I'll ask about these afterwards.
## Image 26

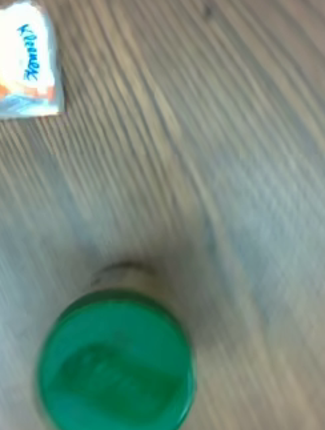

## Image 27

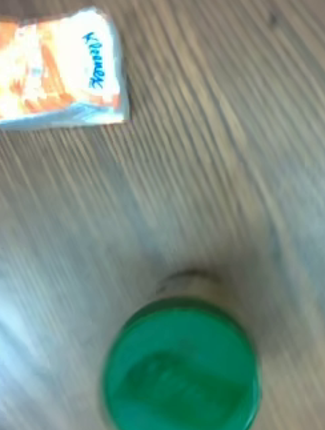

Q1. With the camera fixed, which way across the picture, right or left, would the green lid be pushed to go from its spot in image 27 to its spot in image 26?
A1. Left

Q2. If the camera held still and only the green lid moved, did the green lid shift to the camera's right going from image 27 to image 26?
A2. No

